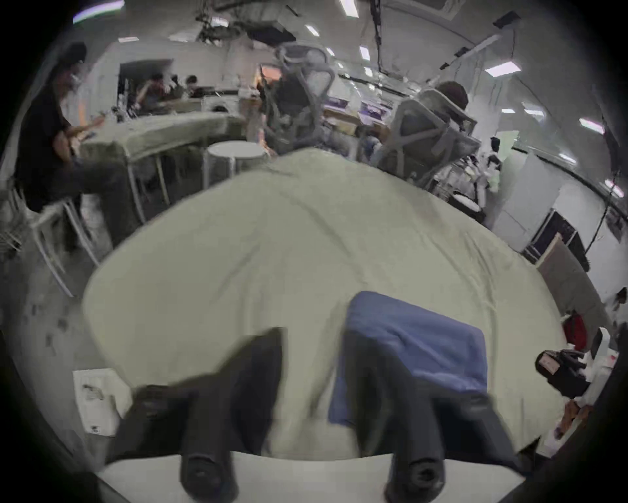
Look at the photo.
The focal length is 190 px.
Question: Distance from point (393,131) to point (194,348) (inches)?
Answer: It's about 44 inches.

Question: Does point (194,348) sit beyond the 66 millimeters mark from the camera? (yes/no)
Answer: Yes.

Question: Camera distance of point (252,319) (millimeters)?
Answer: Roughly 200 millimeters from the viewpoint.

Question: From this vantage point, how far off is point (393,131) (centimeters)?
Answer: Its depth is about 79 centimeters.

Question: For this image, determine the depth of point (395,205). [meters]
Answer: I'd estimate 0.58 meters.

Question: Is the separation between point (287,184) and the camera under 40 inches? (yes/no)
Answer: Yes.

